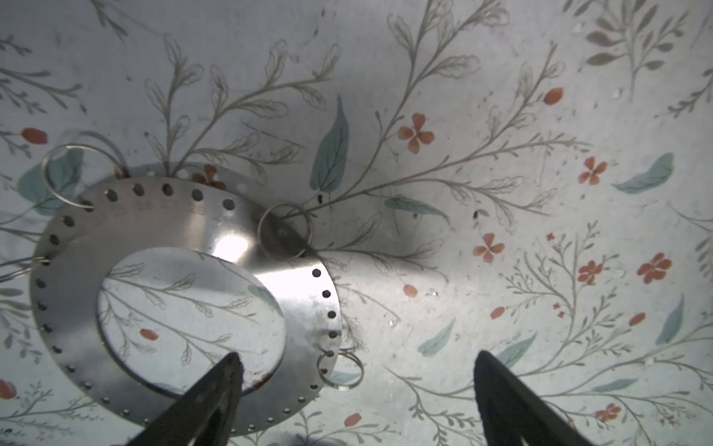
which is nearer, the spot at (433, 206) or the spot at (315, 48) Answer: Should be the spot at (315, 48).
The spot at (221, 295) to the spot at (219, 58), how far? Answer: Around 0.093 m.
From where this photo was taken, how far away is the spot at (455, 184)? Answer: I'd estimate 0.110 m.
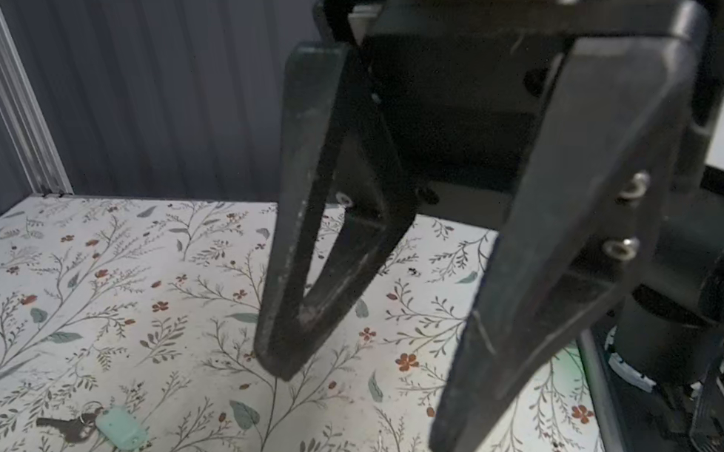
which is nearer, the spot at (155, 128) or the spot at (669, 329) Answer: Should be the spot at (669, 329).
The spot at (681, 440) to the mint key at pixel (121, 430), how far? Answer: Around 0.387 m.
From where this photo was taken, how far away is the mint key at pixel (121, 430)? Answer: I'd estimate 0.351 m.
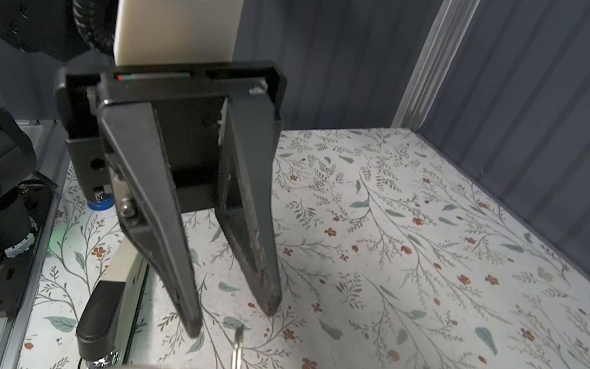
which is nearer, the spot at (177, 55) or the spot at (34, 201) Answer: Should be the spot at (177, 55).
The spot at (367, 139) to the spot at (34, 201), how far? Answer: Around 0.620 m.
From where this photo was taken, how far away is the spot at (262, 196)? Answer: I'd estimate 0.126 m.
